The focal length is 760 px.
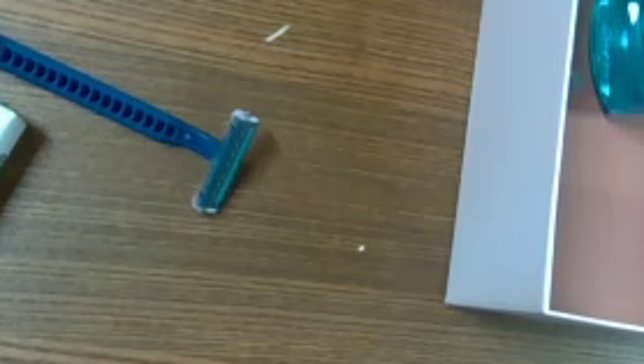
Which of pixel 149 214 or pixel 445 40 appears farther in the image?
pixel 445 40

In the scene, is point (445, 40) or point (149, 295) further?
point (445, 40)

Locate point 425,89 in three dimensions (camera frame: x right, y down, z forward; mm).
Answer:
(46, -41, 334)

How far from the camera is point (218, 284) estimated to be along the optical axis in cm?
30.7

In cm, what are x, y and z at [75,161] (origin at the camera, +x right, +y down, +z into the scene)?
(-9.6, -0.8, 30.4)

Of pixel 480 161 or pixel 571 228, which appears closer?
pixel 480 161

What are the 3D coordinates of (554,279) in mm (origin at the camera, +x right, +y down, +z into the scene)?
(105, 44, 331)

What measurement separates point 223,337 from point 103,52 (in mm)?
124

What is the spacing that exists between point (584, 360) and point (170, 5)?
0.780 ft

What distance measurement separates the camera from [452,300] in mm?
316

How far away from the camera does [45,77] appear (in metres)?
0.301

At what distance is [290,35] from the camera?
0.326m

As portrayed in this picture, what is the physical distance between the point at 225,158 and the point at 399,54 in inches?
3.63

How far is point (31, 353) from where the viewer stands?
0.959ft

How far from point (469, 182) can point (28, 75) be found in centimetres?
18.1

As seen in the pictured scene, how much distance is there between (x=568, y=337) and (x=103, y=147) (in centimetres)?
21.6

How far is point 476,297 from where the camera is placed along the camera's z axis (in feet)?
0.947

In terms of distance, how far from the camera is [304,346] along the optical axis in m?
0.310

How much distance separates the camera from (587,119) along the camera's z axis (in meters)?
0.344

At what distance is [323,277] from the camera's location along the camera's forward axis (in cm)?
31.5

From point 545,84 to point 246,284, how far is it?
142 mm
